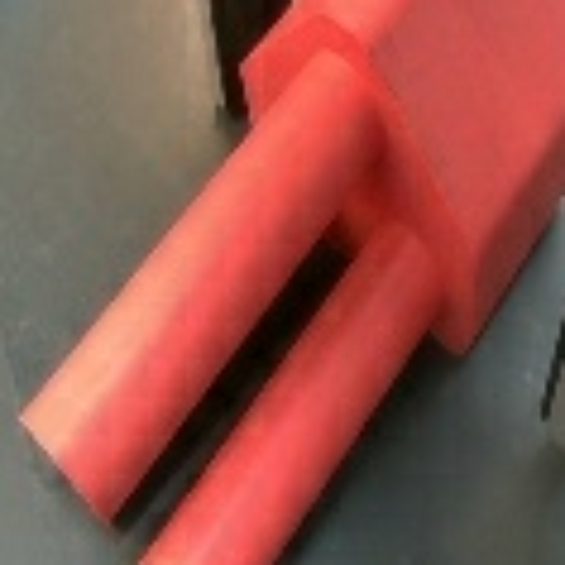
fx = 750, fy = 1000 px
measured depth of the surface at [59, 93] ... 18.0 cm
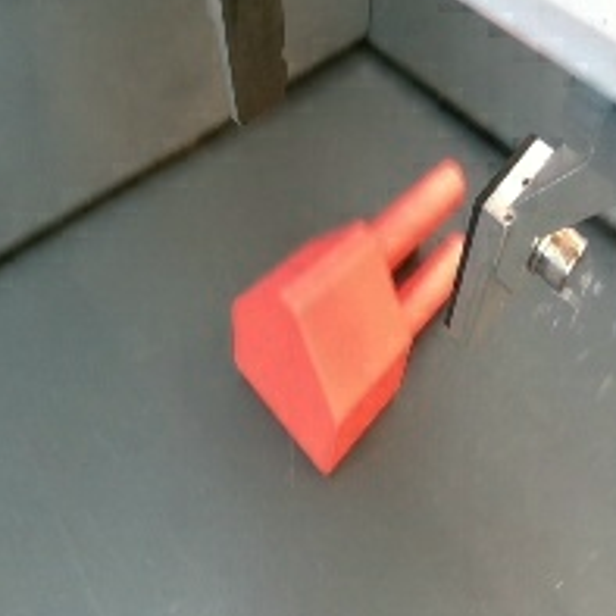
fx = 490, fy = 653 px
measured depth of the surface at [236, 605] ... 15.9 cm
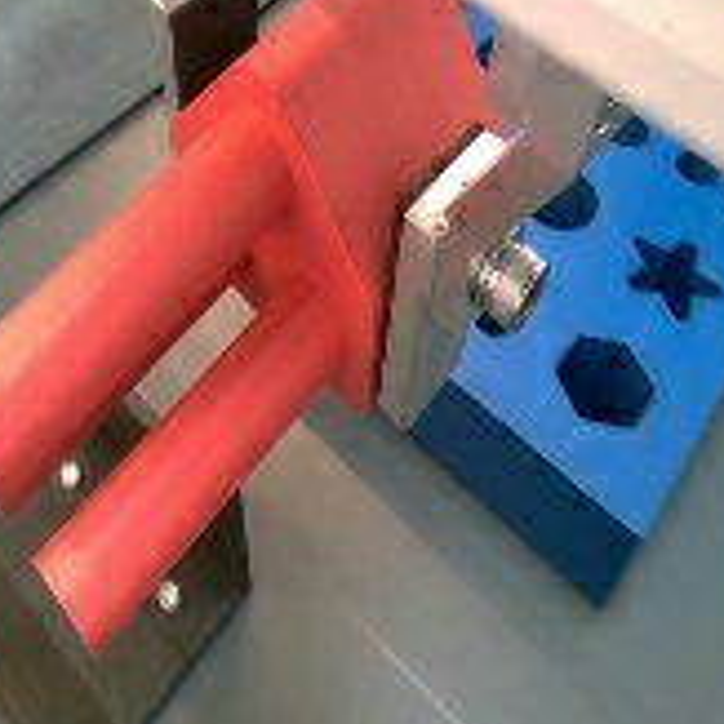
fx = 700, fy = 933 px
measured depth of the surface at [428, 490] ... 35.7 cm
